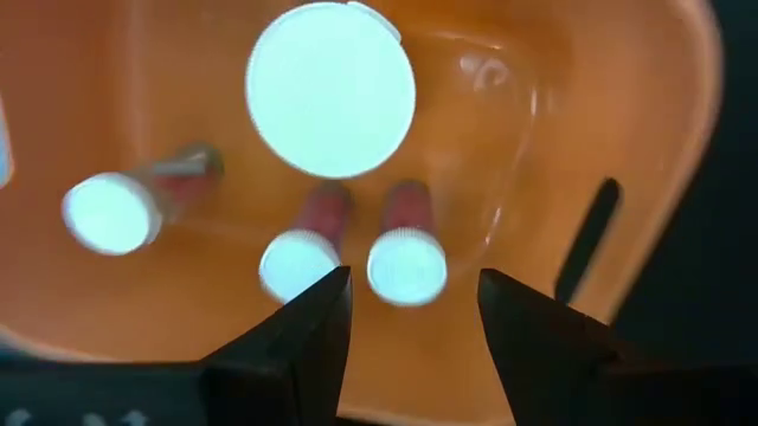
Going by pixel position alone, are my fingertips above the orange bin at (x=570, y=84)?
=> No
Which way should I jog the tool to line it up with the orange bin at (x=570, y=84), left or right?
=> Right
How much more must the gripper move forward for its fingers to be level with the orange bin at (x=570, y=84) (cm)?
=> About 6.0 cm
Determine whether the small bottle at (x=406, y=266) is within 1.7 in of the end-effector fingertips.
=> Yes
